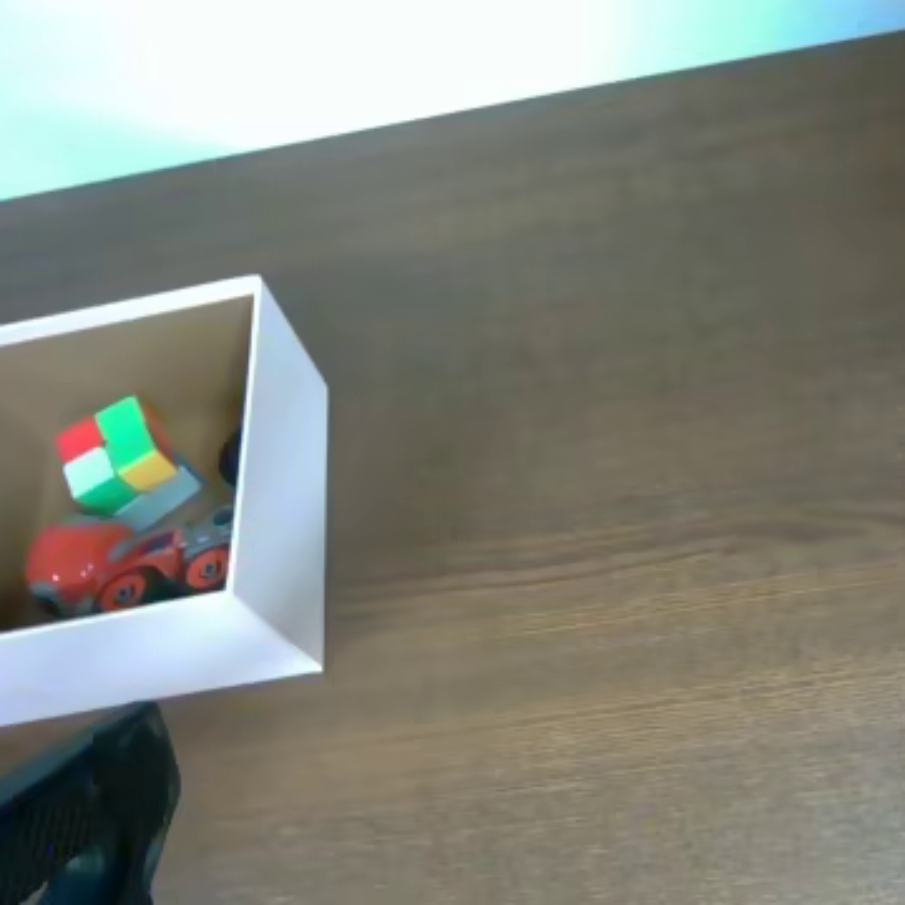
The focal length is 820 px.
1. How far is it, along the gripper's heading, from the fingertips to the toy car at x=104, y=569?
277 mm
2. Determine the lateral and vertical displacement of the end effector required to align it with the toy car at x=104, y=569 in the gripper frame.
239 mm left; 156 mm down
